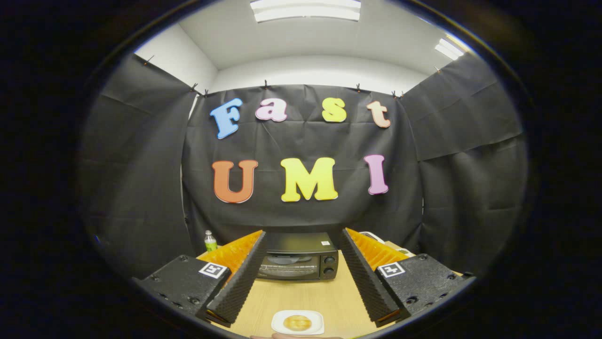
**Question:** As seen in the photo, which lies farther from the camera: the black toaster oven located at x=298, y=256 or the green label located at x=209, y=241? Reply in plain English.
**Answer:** From the camera's viewpoint, the farther of the black toaster oven located at x=298, y=256 and the green label located at x=209, y=241 is the green label.

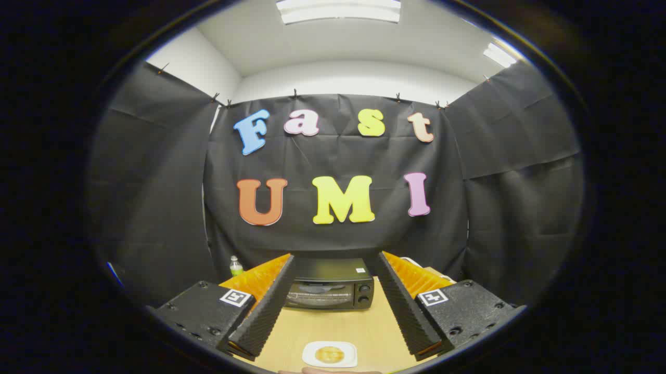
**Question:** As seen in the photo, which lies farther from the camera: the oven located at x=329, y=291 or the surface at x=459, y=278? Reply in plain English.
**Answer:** From the camera's viewpoint, the farther of the oven located at x=329, y=291 and the surface at x=459, y=278 is the surface at x=459, y=278.

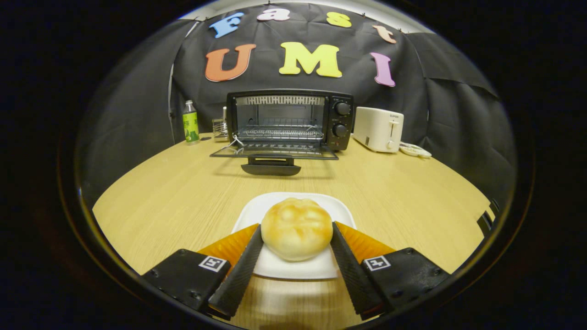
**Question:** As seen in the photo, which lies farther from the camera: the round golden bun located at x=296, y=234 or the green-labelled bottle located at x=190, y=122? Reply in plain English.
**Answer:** From the camera's viewpoint, the farther of the round golden bun located at x=296, y=234 and the green-labelled bottle located at x=190, y=122 is the green-labelled bottle.

